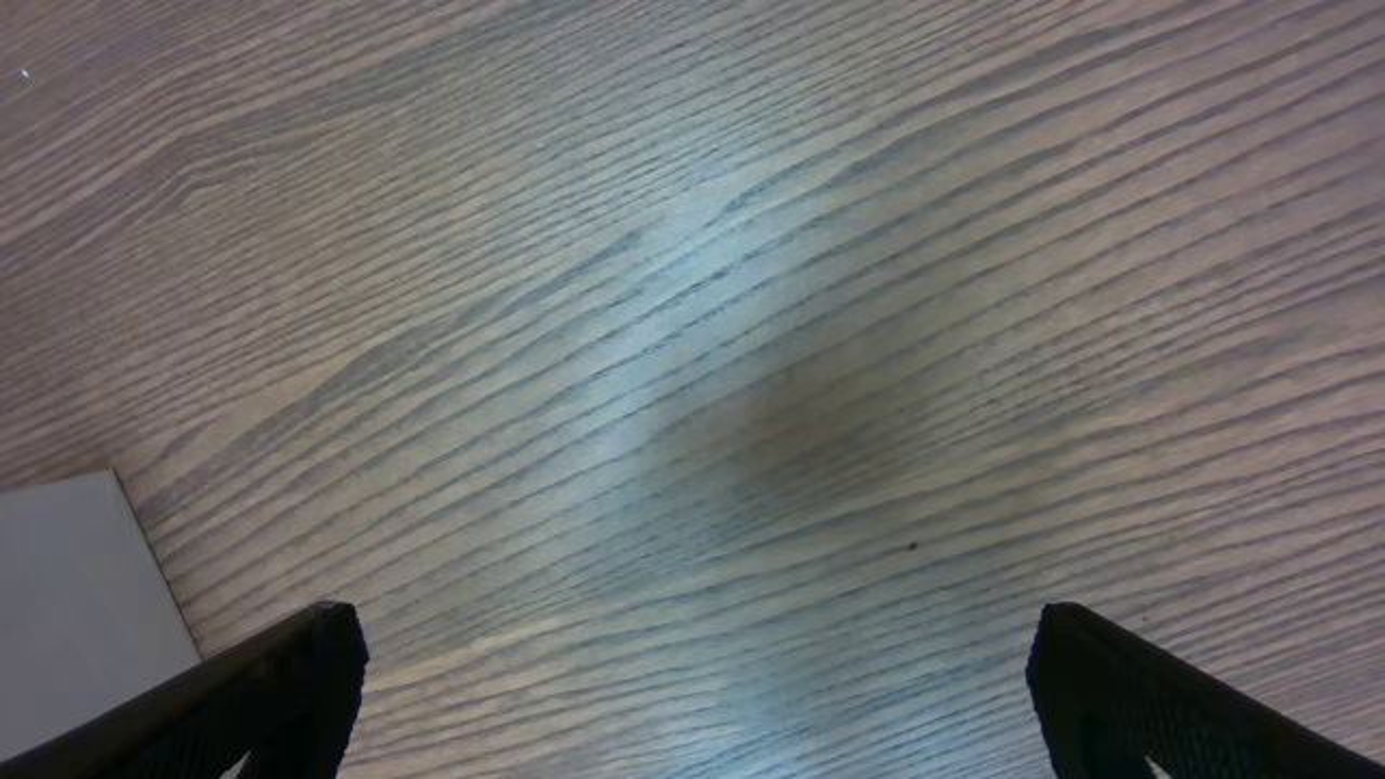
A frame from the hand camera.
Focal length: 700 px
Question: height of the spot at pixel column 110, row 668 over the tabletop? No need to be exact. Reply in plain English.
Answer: Its height is 4 cm.

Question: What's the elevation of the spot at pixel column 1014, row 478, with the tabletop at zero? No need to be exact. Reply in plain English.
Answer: It's 0 cm up.

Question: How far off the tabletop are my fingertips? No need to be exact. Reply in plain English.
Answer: The tips are 16 cm up.

